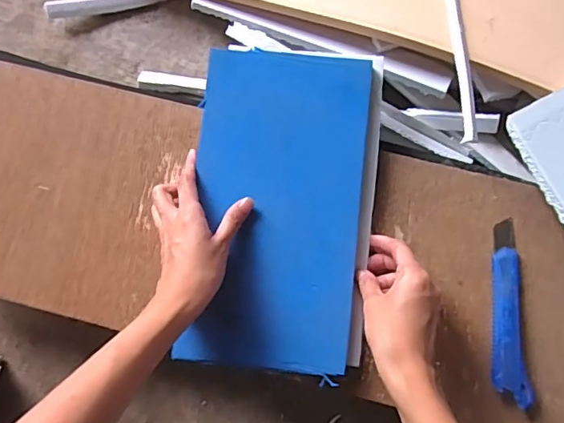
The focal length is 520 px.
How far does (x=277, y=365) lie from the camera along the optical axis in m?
0.452

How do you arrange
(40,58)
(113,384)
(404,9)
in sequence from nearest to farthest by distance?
(113,384) → (404,9) → (40,58)

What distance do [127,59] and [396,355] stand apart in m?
0.434

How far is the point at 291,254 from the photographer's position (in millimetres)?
460

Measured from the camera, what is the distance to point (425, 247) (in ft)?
1.585

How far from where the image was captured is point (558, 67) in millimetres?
492

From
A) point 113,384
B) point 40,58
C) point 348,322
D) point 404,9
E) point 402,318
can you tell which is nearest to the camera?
point 113,384

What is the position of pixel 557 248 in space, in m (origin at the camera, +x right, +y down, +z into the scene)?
(0.250, 0.034, 0.473)

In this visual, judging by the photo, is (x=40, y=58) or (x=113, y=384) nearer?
(x=113, y=384)

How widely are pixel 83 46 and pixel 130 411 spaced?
0.413m

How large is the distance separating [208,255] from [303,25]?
28.1 centimetres

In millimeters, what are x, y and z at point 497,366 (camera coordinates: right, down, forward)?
(187, 135, 452)

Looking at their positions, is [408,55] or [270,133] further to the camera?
[408,55]

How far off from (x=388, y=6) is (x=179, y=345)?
0.396 metres

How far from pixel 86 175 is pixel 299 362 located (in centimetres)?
27.1

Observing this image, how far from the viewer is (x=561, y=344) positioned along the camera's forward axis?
1.516ft

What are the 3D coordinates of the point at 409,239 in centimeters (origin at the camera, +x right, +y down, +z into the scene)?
(12.0, 2.6, 48.7)

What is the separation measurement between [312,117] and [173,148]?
0.139 metres

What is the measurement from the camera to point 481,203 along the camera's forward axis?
18.97 inches

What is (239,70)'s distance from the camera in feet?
1.557

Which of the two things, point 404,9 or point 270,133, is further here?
point 404,9

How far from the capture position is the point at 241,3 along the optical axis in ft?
1.830

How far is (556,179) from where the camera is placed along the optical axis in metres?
0.454
